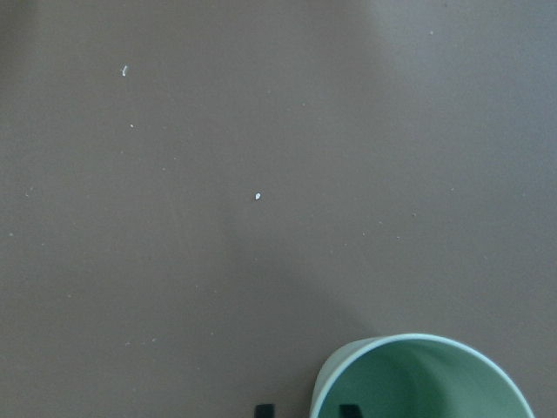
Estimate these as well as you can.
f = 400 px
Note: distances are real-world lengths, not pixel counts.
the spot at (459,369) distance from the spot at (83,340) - 7.4 in
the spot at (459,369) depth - 6.8 in
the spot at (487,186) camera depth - 9.3 in
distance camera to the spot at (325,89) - 9.8 in
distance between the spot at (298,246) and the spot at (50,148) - 6.2 in
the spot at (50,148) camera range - 9.4 in
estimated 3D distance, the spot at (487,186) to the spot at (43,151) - 10.3 in
